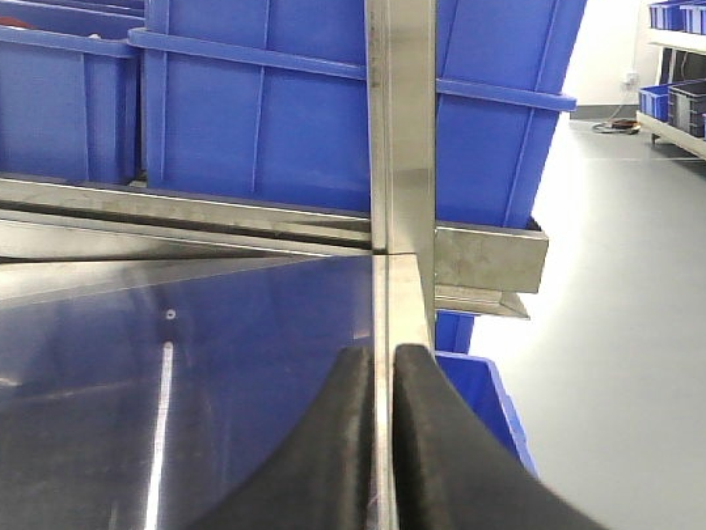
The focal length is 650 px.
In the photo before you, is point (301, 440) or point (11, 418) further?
point (11, 418)

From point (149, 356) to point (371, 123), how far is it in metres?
0.288

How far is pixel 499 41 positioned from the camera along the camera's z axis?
66.6 centimetres

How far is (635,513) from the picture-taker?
1372 mm

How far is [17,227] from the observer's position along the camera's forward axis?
0.669 m

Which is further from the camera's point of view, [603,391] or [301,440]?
[603,391]

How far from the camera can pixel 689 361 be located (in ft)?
6.223

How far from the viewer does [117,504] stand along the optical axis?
1.116ft

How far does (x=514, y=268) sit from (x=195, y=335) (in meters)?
0.369

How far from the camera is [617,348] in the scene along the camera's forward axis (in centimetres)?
197.6

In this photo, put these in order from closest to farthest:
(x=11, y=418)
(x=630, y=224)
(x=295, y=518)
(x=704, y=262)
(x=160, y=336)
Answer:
(x=295, y=518) < (x=11, y=418) < (x=160, y=336) < (x=704, y=262) < (x=630, y=224)

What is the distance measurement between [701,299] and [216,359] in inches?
87.46

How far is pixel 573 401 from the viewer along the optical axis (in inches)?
68.68

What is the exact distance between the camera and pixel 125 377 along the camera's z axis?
450mm

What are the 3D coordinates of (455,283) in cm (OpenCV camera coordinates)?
(11.5, 2.1, 72.8)

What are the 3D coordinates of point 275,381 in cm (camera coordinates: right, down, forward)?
(-5.2, 7.8, 44.3)

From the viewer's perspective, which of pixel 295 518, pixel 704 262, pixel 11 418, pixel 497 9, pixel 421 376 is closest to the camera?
pixel 295 518

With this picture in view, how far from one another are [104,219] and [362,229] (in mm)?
273

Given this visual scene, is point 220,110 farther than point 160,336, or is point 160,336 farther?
point 220,110

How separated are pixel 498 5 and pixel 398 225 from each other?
0.820ft

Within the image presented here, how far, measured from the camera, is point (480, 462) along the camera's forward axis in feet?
0.259

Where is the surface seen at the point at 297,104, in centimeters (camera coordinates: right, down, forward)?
(-5.9, -17.4, 69.2)

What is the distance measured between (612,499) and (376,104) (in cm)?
117.7
